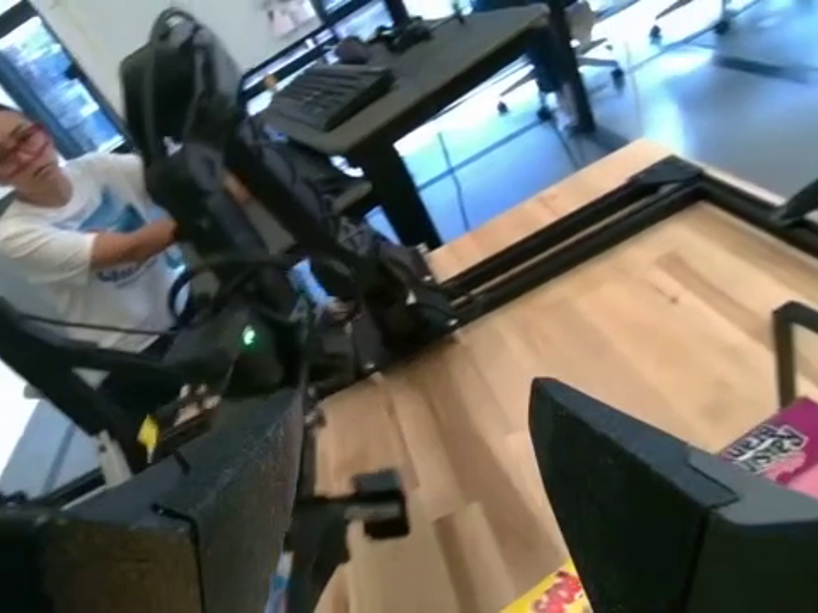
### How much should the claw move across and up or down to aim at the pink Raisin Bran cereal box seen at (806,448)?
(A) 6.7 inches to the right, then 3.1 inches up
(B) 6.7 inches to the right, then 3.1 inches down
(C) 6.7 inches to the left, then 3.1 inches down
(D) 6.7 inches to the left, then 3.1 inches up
(B) 6.7 inches to the right, then 3.1 inches down

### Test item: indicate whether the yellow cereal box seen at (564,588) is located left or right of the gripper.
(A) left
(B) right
(B) right

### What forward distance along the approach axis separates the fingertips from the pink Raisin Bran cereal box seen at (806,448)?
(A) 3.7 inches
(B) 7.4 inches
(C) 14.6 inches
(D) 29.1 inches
(A) 3.7 inches

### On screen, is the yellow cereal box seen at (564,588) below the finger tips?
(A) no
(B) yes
(B) yes

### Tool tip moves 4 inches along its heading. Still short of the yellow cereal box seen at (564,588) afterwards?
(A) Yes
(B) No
(B) No

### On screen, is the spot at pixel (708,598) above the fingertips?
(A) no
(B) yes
(A) no

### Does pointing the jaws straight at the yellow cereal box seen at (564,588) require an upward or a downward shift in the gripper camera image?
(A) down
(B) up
(A) down

